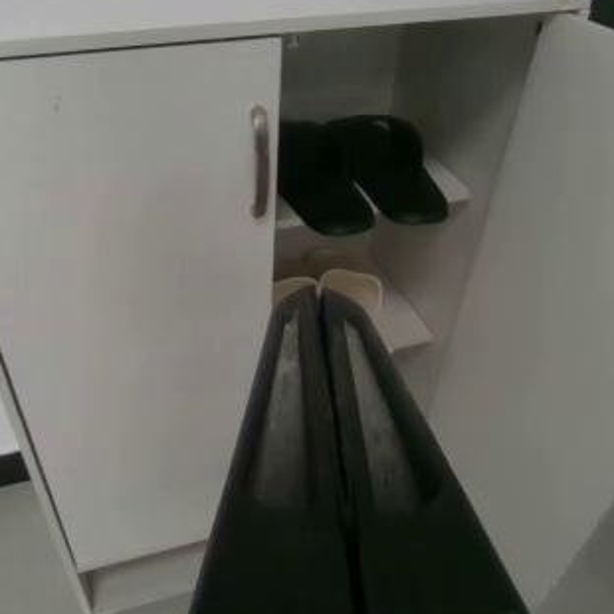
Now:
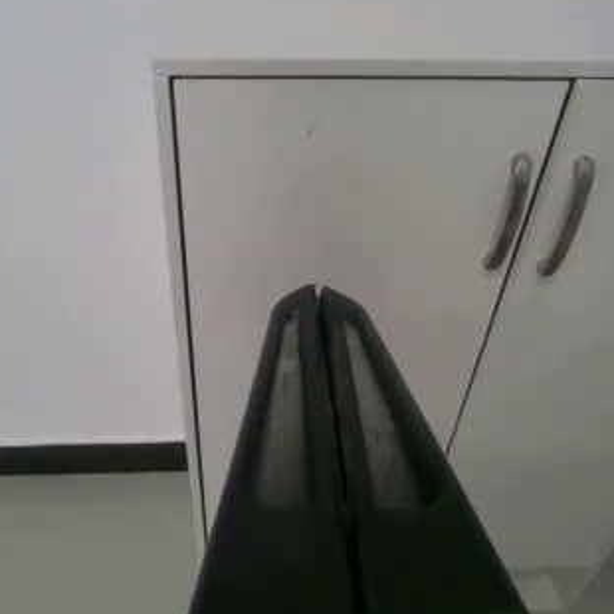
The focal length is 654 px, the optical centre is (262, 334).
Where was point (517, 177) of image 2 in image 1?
[258, 130]
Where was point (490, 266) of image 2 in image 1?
[257, 214]
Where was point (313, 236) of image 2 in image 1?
[85, 209]
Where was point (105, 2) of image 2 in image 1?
out of view
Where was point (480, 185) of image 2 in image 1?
[229, 141]
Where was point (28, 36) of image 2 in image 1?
out of view
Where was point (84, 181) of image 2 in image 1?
out of view
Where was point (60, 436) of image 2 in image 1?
out of view
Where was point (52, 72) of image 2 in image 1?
out of view
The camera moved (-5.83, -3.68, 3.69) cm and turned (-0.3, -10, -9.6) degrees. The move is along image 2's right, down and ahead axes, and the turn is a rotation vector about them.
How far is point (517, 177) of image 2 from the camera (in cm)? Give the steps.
In image 1: (258, 130)
Lens distortion: small
Corrected for the turn = (258, 130) rotated by (0.3, 10, 9.6) degrees = (408, 134)
Shift in x = 408 - 517 = -109 px
Pixels from centre = 408 - 262 = 146 px
Depth = (focal length * move right - pixels from centre * move ahead) / shift = (654 * (-5.83) - 146 * 3.69) / (-109) = (-3812.82 - 538.74) / (-109) = -4351.56 / (-109) = 39.9 cm
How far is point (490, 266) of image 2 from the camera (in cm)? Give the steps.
In image 1: (257, 214)
Lens distortion: small
Corrected for the turn = (257, 214) rotated by (0.3, 10, 9.6) degrees = (393, 219)
Shift in x = 393 - 490 = -97 px
Pixels from centre = 393 - 262 = 131 px
Depth = (focal length * move right - pixels from centre * move ahead) / shift = (654 * (-5.83) - 131 * 3.69) / (-97) = (-3812.82 - 483.39) / (-97) = -4296.21 / (-97) = 44.3 cm
